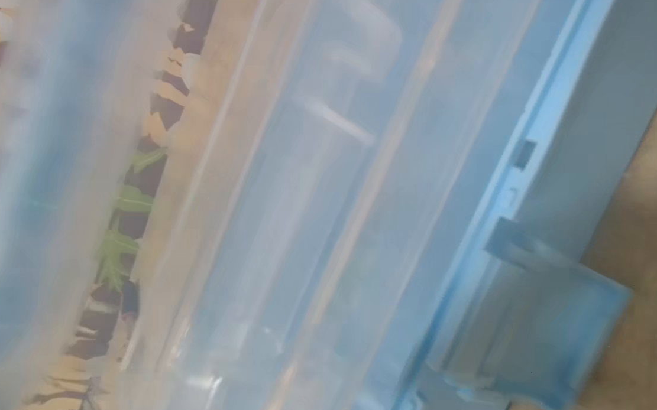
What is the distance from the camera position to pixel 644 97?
0.125 m

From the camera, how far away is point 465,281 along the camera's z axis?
93mm

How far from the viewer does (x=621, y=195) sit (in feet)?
0.443

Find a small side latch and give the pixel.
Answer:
(549, 332)

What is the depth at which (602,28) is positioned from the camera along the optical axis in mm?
92

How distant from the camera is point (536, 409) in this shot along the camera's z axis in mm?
138

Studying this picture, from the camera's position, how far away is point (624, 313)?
123 mm
